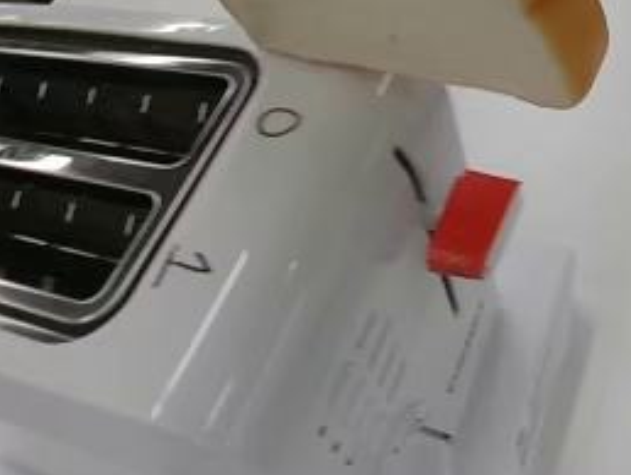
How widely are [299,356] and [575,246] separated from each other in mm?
279

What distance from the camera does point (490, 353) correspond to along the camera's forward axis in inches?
13.96

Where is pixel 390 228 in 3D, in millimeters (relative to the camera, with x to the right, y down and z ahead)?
(23, -3, 230)

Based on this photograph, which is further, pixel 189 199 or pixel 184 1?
pixel 184 1

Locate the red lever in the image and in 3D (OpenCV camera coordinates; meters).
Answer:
(473, 221), at (0.049, -0.005, 0.233)

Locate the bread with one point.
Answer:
[431, 13]

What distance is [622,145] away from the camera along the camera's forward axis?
0.457m

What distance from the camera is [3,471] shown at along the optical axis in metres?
0.381

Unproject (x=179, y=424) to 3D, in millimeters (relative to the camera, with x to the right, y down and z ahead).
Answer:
(-32, 45, 177)

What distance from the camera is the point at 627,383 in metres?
0.381

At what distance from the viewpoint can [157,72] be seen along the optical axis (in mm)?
252

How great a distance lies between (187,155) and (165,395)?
3.03 inches

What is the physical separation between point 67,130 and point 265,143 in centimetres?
10.3

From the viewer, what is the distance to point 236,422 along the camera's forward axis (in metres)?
0.184

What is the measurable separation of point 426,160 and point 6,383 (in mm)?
141

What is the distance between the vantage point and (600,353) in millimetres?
393

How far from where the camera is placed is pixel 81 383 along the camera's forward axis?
188mm

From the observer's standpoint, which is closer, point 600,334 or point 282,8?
point 282,8
